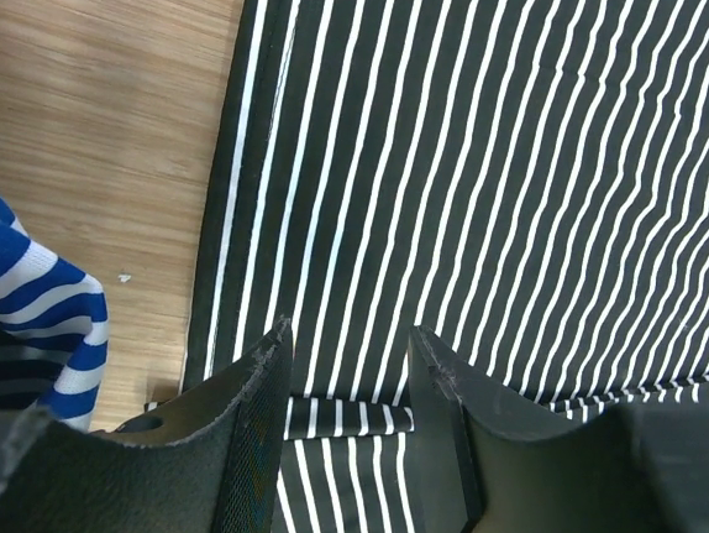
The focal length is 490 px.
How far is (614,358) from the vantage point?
22.2cm

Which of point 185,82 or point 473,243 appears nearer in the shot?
point 185,82

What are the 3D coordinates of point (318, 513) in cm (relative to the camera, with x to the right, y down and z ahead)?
(-1.6, 10.8, 20.9)

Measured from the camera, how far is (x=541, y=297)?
20.2cm

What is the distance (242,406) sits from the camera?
83 mm

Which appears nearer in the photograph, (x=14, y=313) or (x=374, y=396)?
(x=14, y=313)

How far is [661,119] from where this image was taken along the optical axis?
0.625 feet

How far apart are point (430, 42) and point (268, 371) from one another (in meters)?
0.12

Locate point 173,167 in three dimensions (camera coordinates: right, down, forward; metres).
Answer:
(-0.058, -0.032, 0.157)

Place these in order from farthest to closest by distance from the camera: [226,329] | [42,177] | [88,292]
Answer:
[226,329] > [42,177] > [88,292]

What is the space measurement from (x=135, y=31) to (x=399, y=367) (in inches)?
5.85

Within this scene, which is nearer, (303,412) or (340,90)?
(340,90)

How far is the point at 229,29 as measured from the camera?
0.487 ft

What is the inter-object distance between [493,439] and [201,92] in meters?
0.14

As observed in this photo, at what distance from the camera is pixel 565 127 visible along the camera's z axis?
18.3 cm

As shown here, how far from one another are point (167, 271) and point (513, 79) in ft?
0.46

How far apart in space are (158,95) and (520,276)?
148 mm

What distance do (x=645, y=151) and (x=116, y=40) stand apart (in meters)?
0.20

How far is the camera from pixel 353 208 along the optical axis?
17.4cm

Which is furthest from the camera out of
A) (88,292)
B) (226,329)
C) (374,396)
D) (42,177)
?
(374,396)

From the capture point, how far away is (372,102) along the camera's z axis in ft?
0.54

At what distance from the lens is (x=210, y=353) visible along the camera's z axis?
0.585 ft

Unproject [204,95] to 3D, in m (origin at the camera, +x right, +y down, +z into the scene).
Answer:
(-0.047, -0.053, 0.152)
